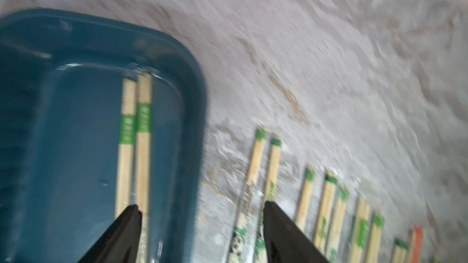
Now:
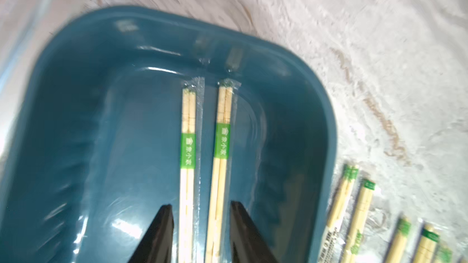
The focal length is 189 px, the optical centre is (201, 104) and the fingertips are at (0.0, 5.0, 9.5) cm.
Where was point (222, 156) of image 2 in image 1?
[144, 131]
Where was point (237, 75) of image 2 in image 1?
[155, 64]
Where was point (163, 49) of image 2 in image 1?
[88, 45]
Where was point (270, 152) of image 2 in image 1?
[185, 124]
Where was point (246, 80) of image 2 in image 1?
[163, 67]
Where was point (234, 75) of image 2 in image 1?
[152, 64]
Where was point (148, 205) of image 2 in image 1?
[88, 182]
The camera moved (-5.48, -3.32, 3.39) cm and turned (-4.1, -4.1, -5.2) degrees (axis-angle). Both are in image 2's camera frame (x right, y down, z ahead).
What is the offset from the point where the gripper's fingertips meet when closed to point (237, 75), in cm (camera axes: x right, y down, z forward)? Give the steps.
In image 1: (155, 64)
Lens distortion: small
With the camera's turn undone = (155, 64) rotated by (4.1, 4.1, 5.2) degrees = (173, 47)
Parallax in x = 173 - 237 = -64 px
Pixels from centre = 173 - 201 = -28 px
Depth = (focal length * move right - pixels from centre * move ahead) / parallax = (189 * (-5.48) - (-28) * 3.39) / (-64) = (-1035.72 - (-94.92)) / (-64) = -940.8 / (-64) = 14.7 cm
Right of the camera ≈ 2.9 cm
Down from the camera ≈ -2.1 cm
From the fingertips = (right, down, depth) - fingertips = (2.9, -2.1, 14.7) - (0.0, 5.0, 9.5) = (2.9, -7.1, 5.2) cm
Would the fingertips close on that exact spot? no
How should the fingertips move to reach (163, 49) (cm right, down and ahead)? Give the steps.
In image 1: (88, 45)
Lens distortion: small
With the camera's turn undone = (88, 45) rotated by (4.1, 4.1, 5.2) degrees = (109, 23)
Parallax in x = 109 - 163 = -54 px
Pixels from centre = 109 - 201 = -92 px
Depth = (focal length * move right - pixels from centre * move ahead) / parallax = (189 * (-5.48) - (-92) * 3.39) / (-54) = (-1035.72 - (-311.88)) / (-54) = -723.84 / (-54) = 13.4 cm
Right of the camera ≈ -2.7 cm
Down from the camera ≈ -3.6 cm
From the fingertips = (right, down, depth) - fingertips = (-2.7, -3.6, 13.4) - (0.0, 5.0, 9.5) = (-2.7, -8.6, 3.9) cm
Would the fingertips close on that exact spot? no
